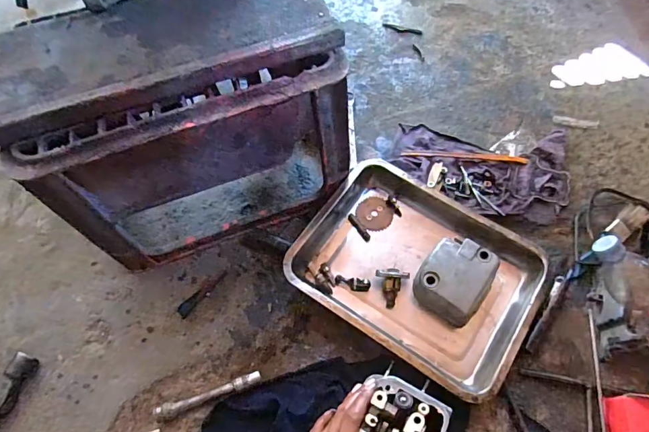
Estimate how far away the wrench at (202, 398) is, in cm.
58.4
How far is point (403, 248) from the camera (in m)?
0.618
